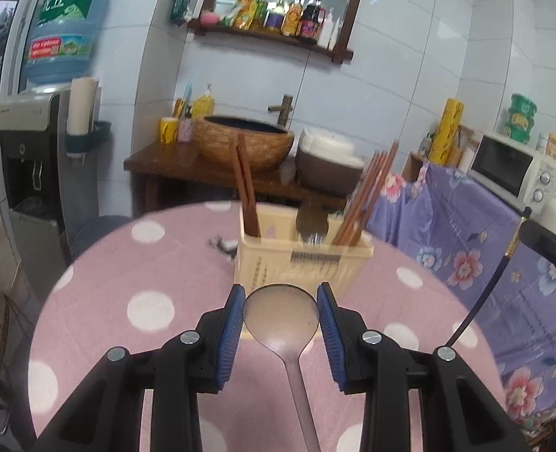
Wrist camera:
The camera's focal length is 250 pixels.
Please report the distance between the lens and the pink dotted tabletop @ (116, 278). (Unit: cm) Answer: 32
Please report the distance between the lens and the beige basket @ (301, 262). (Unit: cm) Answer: 25
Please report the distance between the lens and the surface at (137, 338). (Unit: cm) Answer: 25
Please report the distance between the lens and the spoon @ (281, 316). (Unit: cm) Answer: 11
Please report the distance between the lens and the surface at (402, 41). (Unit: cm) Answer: 93
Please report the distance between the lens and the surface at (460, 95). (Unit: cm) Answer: 103
